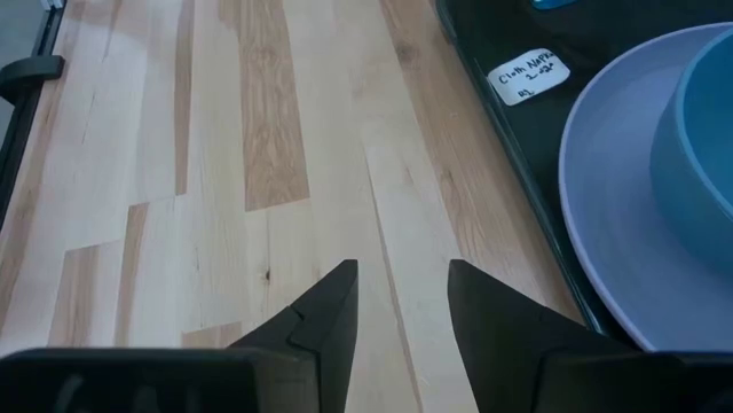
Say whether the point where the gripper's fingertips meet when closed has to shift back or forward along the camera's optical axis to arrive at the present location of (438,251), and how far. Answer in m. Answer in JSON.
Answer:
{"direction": "forward", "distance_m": 0.117}

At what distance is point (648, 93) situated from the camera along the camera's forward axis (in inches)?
9.36

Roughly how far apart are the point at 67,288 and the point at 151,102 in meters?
0.167

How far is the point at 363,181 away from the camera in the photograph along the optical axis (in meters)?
0.257

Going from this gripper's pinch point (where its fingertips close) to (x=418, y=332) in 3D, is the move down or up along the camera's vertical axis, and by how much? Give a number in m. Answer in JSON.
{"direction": "down", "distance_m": 0.049}

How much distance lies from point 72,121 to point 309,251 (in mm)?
262

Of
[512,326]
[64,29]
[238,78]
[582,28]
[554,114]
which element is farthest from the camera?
[64,29]

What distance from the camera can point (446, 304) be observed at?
211 mm

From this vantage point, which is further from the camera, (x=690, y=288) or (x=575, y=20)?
(x=575, y=20)

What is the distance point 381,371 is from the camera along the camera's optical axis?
197mm

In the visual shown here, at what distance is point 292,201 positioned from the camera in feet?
0.838

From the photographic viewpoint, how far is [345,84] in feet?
1.001

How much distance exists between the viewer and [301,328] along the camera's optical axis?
0.206 ft

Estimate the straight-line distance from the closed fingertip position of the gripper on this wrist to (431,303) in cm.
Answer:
11.1

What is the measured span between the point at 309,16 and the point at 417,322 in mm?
306

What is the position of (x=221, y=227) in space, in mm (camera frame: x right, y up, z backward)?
(-105, -11, -251)

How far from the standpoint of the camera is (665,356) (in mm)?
37

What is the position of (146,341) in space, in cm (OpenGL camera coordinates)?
(-13.7, -7.8, -21.9)

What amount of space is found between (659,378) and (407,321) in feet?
0.582

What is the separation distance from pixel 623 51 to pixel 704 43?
46 mm

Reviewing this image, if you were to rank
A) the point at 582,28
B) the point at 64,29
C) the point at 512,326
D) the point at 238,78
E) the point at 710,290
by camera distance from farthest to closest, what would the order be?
the point at 64,29 > the point at 238,78 > the point at 582,28 > the point at 710,290 > the point at 512,326

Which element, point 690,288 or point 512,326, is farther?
point 690,288

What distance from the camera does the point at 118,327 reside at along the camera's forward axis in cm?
22.4

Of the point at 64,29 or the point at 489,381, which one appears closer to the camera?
the point at 489,381

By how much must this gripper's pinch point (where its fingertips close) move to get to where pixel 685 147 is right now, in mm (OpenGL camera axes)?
(117, 45, -39)

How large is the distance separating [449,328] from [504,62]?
20.3 cm

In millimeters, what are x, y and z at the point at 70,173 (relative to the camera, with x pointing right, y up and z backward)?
(-243, 30, -291)
